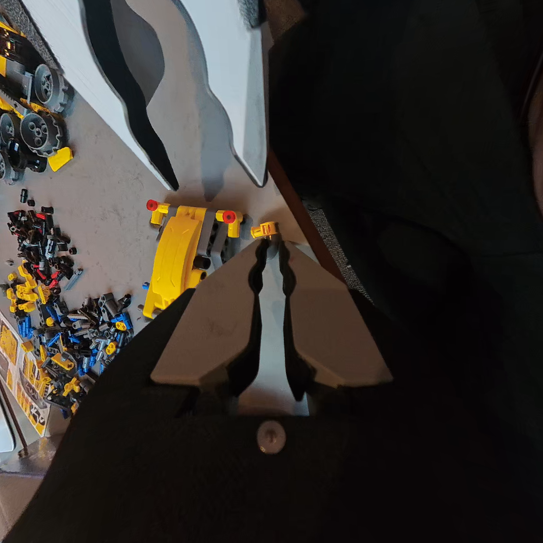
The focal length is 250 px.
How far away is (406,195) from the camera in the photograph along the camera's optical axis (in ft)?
0.694

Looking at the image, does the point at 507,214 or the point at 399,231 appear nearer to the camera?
the point at 507,214

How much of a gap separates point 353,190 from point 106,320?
276 mm

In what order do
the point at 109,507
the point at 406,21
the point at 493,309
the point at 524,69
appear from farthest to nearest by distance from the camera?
the point at 493,309
the point at 406,21
the point at 524,69
the point at 109,507

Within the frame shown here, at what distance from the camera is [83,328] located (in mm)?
265

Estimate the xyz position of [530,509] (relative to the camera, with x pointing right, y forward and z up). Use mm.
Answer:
(214, 205, -195)

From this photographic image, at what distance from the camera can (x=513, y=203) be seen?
16.3cm

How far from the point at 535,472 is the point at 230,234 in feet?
1.000

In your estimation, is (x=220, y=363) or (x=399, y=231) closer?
(x=220, y=363)

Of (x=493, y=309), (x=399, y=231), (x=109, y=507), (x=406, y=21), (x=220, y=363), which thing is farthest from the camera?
(x=399, y=231)

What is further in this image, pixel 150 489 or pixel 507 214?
pixel 507 214

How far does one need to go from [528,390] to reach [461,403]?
22.0 centimetres

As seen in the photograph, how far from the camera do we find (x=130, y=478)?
0.045 metres

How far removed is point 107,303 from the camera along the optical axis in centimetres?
23.7

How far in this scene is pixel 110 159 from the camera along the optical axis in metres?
0.212

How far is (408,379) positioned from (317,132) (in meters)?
0.226

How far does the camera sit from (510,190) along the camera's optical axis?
15.9 centimetres

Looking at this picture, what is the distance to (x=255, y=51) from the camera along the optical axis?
84 millimetres

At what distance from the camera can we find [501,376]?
0.211 m

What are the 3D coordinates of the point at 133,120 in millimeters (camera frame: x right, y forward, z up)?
(-65, 115, 72)

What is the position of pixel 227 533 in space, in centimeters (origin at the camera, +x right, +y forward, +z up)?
(-0.7, 4.0, -4.1)

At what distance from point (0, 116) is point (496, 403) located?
1.863 feet

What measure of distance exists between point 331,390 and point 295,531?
30mm
